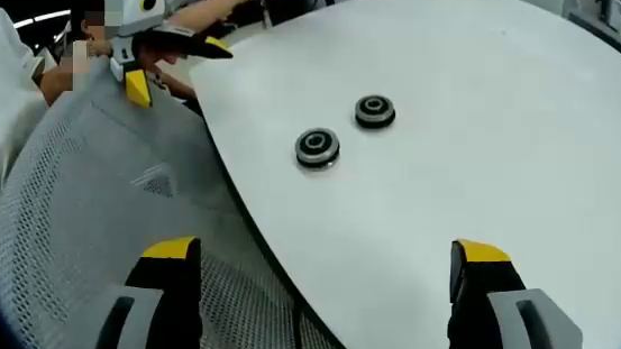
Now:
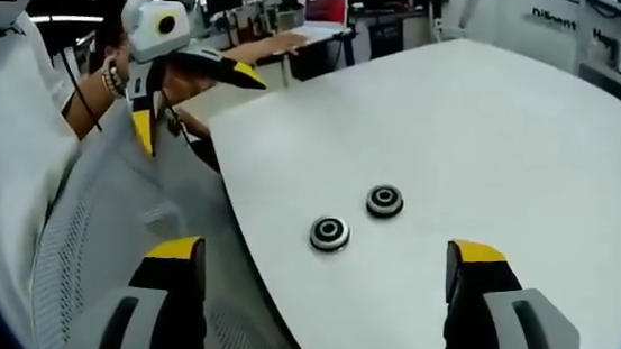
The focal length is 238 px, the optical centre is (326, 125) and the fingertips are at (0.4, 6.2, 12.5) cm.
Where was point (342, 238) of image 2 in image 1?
[331, 151]
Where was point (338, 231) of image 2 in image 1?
[326, 143]
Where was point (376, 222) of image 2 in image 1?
[367, 133]
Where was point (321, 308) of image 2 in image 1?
[312, 232]
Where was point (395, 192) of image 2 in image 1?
[386, 101]
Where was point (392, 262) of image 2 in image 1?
[388, 174]
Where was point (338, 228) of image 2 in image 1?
[326, 140]
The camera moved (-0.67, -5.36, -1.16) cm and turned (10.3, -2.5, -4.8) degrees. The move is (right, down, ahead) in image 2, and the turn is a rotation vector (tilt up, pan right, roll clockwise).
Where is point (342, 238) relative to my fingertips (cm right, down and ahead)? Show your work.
Same point in image 1: (331, 151)
Lens distortion: too large to triangulate
Depth by eye ≈ 22.3 cm
Right of the camera ≈ 1.7 cm
Down from the camera ≈ 11.6 cm
Offset = (right, down, depth) - fingertips = (1.7, 11.6, 22.3) - (0.4, 6.2, 12.5) = (1.3, 5.4, 9.8) cm
Between the fingers? no
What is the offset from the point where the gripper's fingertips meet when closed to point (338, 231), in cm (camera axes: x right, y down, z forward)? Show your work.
Same point in image 1: (326, 143)
Lens distortion: too large to triangulate
Depth by eye ≈ 23.1 cm
Right of the camera ≈ 1.3 cm
Down from the camera ≈ 11.2 cm
Offset = (right, down, depth) - fingertips = (1.3, 11.2, 23.1) - (0.4, 6.2, 12.5) = (0.9, 5.0, 10.6) cm
Between the fingers? no
